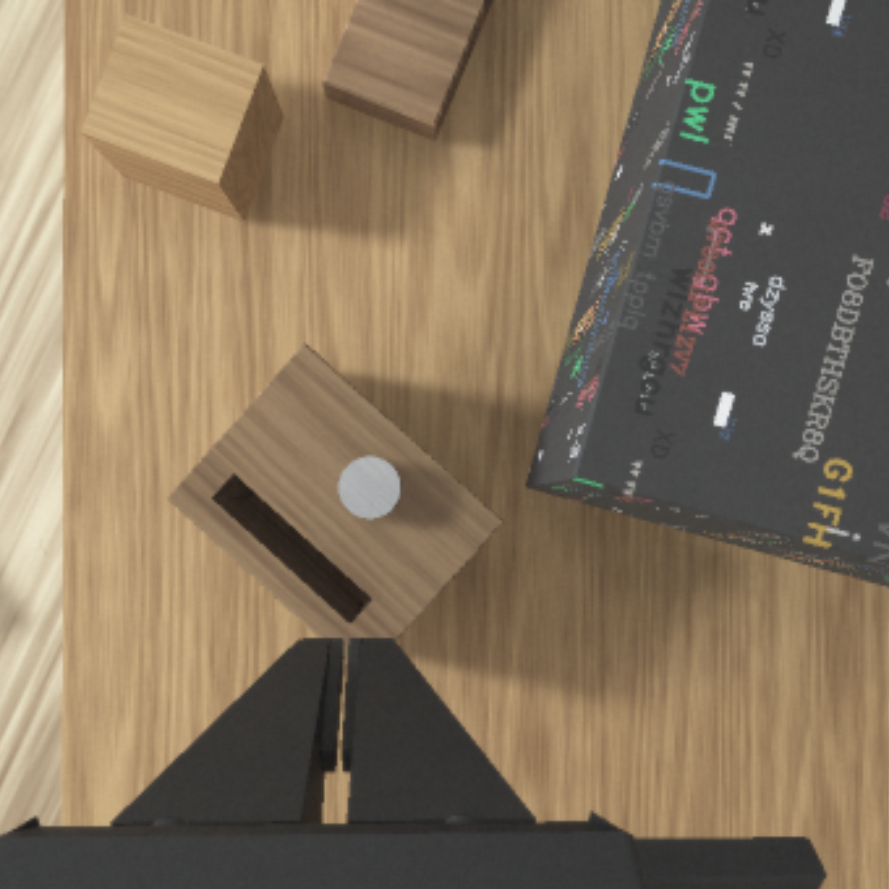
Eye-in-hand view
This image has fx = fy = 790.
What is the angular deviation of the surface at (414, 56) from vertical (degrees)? 90°.
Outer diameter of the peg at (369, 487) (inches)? 0.6 inches.
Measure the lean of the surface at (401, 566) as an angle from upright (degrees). 90°.
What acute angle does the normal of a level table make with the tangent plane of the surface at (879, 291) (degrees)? 90°.
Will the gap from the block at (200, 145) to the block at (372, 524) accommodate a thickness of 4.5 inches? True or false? False.
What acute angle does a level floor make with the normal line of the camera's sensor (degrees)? 86°.
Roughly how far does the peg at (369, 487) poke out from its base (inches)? 0.3 inches.
